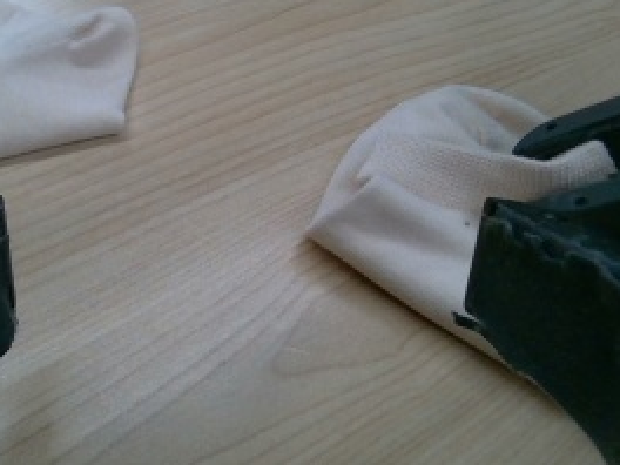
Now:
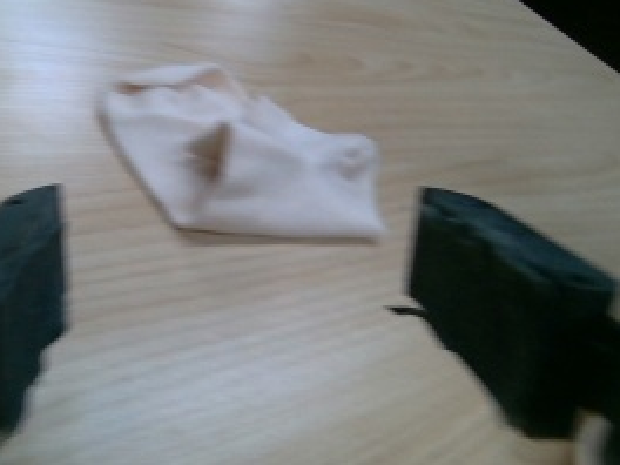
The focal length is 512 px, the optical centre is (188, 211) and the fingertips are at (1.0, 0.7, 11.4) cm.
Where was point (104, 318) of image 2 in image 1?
out of view
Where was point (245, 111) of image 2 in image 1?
out of view
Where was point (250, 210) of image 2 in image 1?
out of view
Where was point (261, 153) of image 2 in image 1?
out of view
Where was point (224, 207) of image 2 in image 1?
out of view
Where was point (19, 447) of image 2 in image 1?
out of view
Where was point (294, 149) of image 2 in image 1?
out of view
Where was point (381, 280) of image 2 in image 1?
[120, 184]
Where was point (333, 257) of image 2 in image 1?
[53, 171]
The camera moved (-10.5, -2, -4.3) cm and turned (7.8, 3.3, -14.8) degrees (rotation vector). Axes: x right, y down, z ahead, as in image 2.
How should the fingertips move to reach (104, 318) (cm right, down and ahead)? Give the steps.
Same point in image 1: out of view, so can't triangulate
Depth by eye ≈ 14.9 cm
Right of the camera = (x - centre x) · depth / focal length = (104 - 188) · 14.9 / 512 = -2.4 cm
Down from the camera = (y - centre y) · depth / focal length = (318 - 211) · 14.9 / 512 = 3.1 cm
From the fingertips = (right, down, depth) - fingertips = (-2.4, 3.1, 14.9) - (1.0, 0.7, 11.4) = (-3.4, 2.4, 3.5) cm
Between the fingers? no
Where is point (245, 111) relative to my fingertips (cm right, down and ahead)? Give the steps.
Same point in image 1: out of view, so can't triangulate
Depth by eye ≈ 23.1 cm
Right of the camera = (x - centre x) · depth / focal length = (245 - 188) · 23.1 / 512 = 2.6 cm
Down from the camera = (y - centre y) · depth / focal length = (111 - 211) · 23.1 / 512 = -4.5 cm
From the fingertips = (right, down, depth) - fingertips = (2.6, -4.5, 23.1) - (1.0, 0.7, 11.4) = (1.6, -5.2, 11.7) cm
Between the fingers? no
